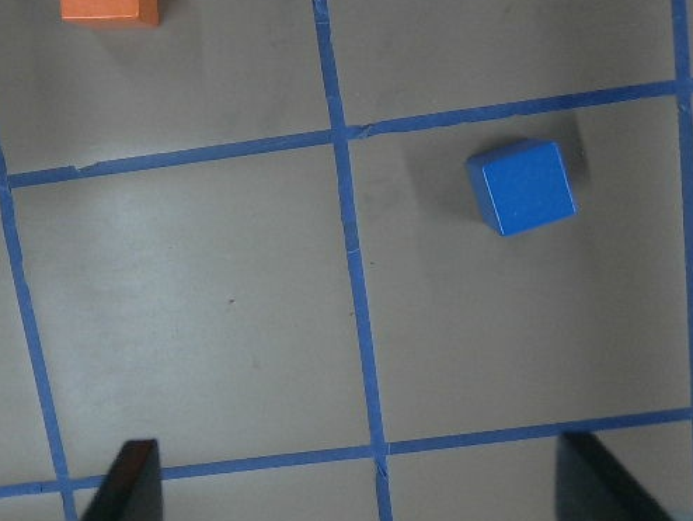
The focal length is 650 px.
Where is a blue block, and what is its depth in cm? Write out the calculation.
Pixel: (519, 180)
Endpoints: (476, 200), (566, 172)
Span in the image = √((566 − 476)² + (200 − 172)²) = 94 px
Real span ≈ 5.9 cm
Depth = focal length × real span / span in the image = 650 × 5.9 / 94 = 40.8 cm
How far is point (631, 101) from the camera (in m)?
0.448
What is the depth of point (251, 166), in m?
0.463
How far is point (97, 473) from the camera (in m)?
0.504
